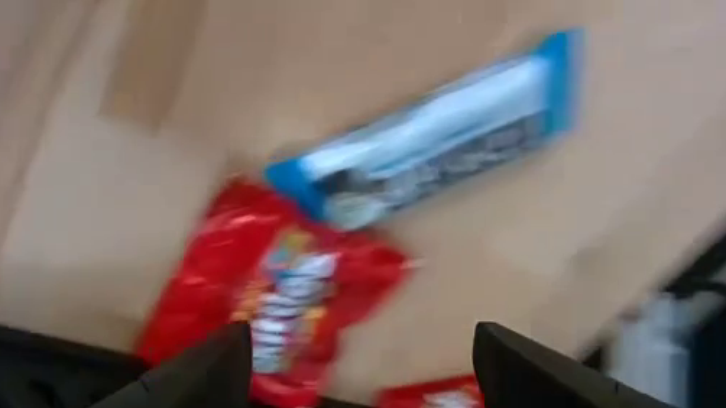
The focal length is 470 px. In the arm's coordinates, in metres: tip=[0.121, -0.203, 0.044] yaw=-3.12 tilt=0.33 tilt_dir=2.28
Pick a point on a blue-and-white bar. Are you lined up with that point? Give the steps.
Blue-and-white bar: pixel (430, 130)
Spot straight below the gripper: (323, 238)
Offset right in the image ~ 0.031 m
Offset up in the image ~ 0.033 m
Image right, in the arm's axes = (cos(yaw), sin(yaw)) = (cos(-3.12), sin(-3.12)) = (-1.000, -0.022)
Image up, in the arm's axes = (-sin(yaw), cos(yaw)) = (0.022, -1.000)
Move = offset right * image right + offset up * image up = 0.031 * (-1.000, -0.022) + 0.033 * (0.022, -1.000) = (-0.030, -0.034) m
Target = tip + move = (0.121, -0.203) + (-0.030, -0.034) = (0.091, -0.237) m
Distance to move = sqrt((-0.030)**2 + (-0.034)**2) = 0.045 m
Lined up (within 0.02 m)? 0.045 >= 0.02, so no
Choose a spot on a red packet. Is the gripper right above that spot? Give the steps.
Red packet: pixel (279, 303)
Spot straight below the gripper: (323, 238)
Offset right in the image ~ -0.016 m
Offset up in the image ~ -0.024 m
Image right, in the arm's axes = (cos(yaw), sin(yaw)) = (cos(-3.12), sin(-3.12)) = (-1.000, -0.022)
Image up, in the arm's axes = (-sin(yaw), cos(yaw)) = (0.022, -1.000)
Move = offset right * image right + offset up * image up = -0.016 * (-1.000, -0.022) + (-0.024) * (0.022, -1.000) = (0.015, 0.024) m
Target = tip + move = (0.121, -0.203) + (0.015, 0.024) = (0.136, -0.179) m
Distance to move = sqrt(0.015**2 + 0.024**2) = 0.028 m
Lined up (within 0.02 m)? 0.028 >= 0.02, so no
